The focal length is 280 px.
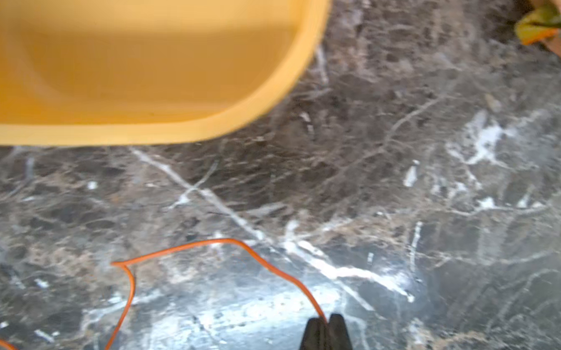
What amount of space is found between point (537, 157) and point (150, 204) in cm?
21.9

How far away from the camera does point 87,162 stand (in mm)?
163

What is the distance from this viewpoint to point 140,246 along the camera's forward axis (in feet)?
0.543

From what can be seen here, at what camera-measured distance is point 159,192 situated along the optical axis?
0.162 metres

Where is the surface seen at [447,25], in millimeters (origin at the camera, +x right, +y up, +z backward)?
(91, 77, -138)

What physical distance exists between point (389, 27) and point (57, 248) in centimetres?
20.8

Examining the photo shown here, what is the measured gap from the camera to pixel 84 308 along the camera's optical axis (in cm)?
17.2

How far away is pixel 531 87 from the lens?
136 millimetres

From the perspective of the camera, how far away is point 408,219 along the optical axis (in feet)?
0.492

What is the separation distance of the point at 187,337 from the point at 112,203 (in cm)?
8.0

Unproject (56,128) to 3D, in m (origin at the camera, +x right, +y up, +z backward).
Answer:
(-0.063, 0.013, -0.092)

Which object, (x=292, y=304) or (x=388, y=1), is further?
(x=292, y=304)

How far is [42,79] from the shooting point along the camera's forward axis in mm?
153

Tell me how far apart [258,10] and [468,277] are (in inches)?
7.15

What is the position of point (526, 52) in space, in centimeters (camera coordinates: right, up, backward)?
(13.8, 6.4, -13.4)

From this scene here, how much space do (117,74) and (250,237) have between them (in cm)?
10.1

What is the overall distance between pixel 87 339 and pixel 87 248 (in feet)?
0.158

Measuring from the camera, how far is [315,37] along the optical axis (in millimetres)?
82

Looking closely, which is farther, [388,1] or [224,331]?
[224,331]

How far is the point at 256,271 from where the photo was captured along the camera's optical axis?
0.161m
